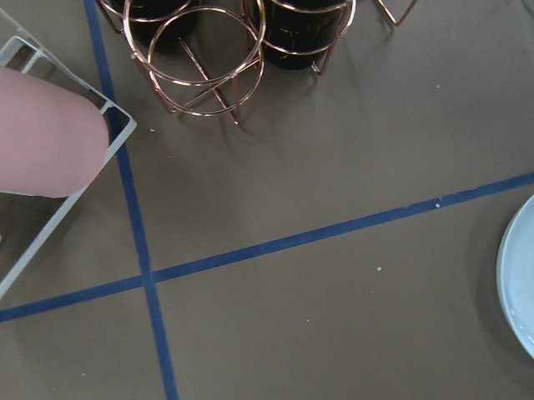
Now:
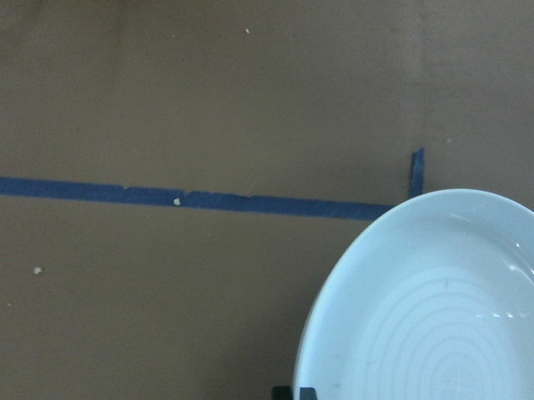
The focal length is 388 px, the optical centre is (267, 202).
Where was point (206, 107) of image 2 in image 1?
[431, 142]
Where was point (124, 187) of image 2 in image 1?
[405, 207]
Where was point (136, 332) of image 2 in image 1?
[444, 285]
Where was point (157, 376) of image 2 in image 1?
[464, 305]
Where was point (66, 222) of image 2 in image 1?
[382, 237]
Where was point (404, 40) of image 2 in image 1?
[532, 55]
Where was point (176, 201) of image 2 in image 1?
[437, 205]
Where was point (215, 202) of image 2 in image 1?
[458, 198]
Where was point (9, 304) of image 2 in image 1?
[372, 292]
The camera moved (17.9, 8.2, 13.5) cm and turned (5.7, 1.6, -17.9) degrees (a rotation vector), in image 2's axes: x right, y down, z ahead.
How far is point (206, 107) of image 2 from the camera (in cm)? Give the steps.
In image 1: (431, 142)
Lens distortion: small
With the camera's turn undone = (431, 142) rotated by (-5.7, -1.6, 17.9) degrees = (422, 232)
Parallax in x = 422 − 206 = 216 px
Pixels from centre = 422 − 267 = 155 px
Depth = (focal length × move right − pixels from centre × move ahead) / parallax = (388 × 17.9 − 155 × 13.5) / 216 = (6945.2 − 2092.5) / 216 = 4852.7 / 216 = 22.5 cm
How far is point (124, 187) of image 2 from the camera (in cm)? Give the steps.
In image 1: (405, 207)
Lens distortion: small
With the camera's turn undone = (405, 207) rotated by (-5.7, -1.6, 17.9) degrees = (380, 286)
Parallax in x = 380 − 124 = 256 px
Pixels from centre = 380 − 267 = 113 px
Depth = (focal length × move right − pixels from centre × move ahead) / parallax = (388 × 17.9 − 113 × 13.5) / 256 = (6945.2 − 1525.5) / 256 = 5419.7 / 256 = 21.2 cm
